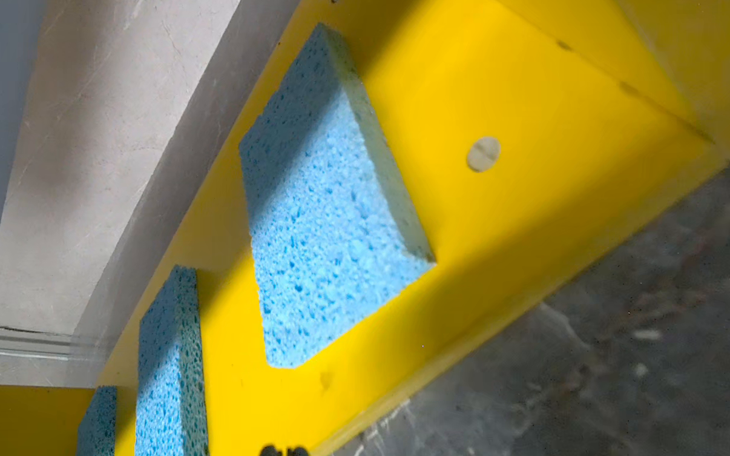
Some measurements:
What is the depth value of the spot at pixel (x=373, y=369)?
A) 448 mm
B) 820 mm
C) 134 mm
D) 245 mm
C
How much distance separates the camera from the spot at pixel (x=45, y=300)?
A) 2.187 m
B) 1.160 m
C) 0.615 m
C
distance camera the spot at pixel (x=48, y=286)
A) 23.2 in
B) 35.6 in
A
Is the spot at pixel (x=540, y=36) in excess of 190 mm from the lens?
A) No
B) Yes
A
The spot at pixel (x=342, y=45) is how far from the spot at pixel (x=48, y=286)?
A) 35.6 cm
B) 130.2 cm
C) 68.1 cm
C
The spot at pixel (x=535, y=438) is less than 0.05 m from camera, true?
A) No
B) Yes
A
